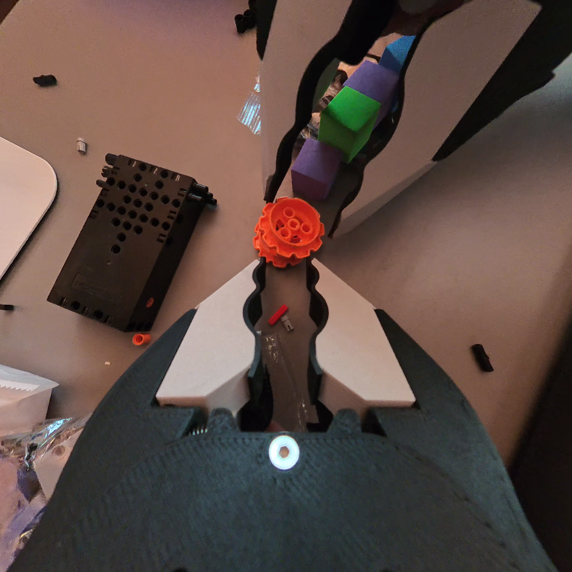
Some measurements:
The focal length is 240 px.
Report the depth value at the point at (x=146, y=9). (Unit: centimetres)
The camera is 20.6 cm from the point at (x=146, y=9).
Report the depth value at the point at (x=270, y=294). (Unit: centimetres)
The camera is 16.4 cm from the point at (x=270, y=294).
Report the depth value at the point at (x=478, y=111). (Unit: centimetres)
The camera is 7.8 cm from the point at (x=478, y=111).
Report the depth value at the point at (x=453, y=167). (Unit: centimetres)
The camera is 16.8 cm from the point at (x=453, y=167).
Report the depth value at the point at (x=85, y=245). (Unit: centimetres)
The camera is 15.1 cm from the point at (x=85, y=245).
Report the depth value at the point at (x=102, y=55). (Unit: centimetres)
The camera is 20.2 cm from the point at (x=102, y=55).
